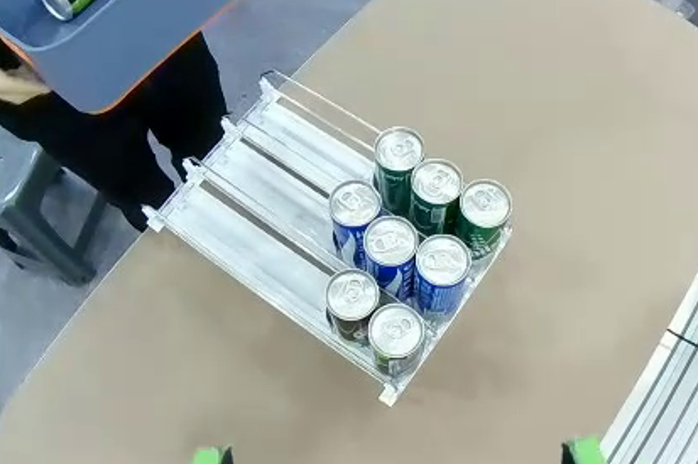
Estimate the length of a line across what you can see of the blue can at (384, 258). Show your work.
Real size ≈ 4.6 cm
Edge pixels: (365, 258), (414, 258)
Size in the image = 414 - 365 = 49 px
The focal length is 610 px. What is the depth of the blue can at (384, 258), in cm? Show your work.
Depth = focal length × real size / size in the image = 610 × 4.6 / 49 = 57.3 cm
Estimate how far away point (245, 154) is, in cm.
75.7
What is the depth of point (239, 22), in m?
2.02
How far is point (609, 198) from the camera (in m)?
0.74
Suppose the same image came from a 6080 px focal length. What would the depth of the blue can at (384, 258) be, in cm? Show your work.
Depth = focal length × real size / size in the image = 6080 × 4.6 / 49 = 570.8 cm
